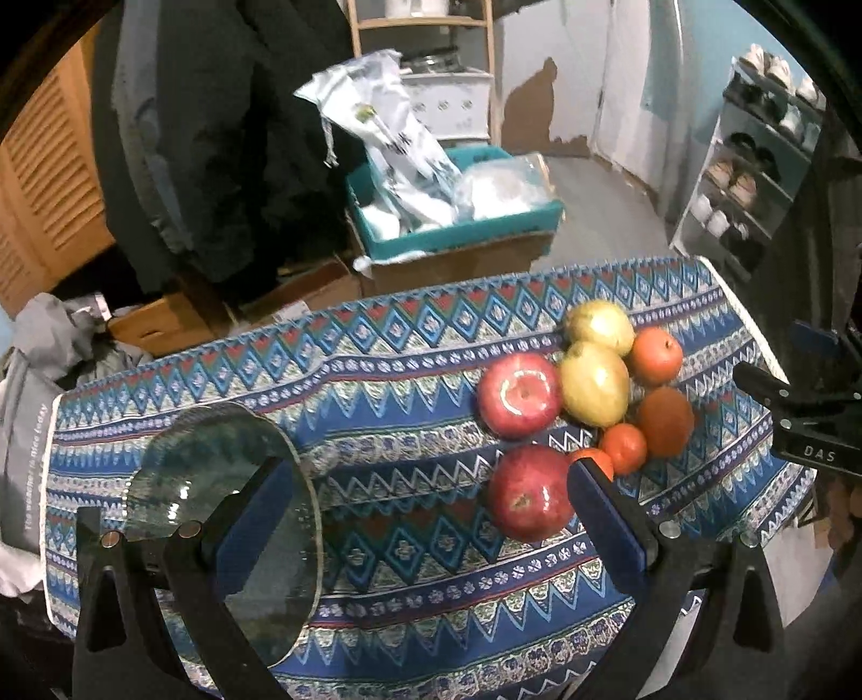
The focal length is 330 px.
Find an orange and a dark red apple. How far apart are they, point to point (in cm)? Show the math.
Orange: pixel (624, 441), depth ≈ 23.8 cm
Dark red apple: pixel (519, 390), depth ≈ 24.5 cm
Gap across the image ≈ 10.6 cm
Depth gap = 24.5 − 23.8 = 0.7 cm
Distance = √(gap across the image² + depth gap²) = √(10.6² + 0.7²) = 10.6 cm
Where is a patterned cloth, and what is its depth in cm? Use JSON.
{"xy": [435, 606], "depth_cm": 19.3}
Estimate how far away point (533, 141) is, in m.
1.384
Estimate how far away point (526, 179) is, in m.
0.483
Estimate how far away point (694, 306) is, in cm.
35.3
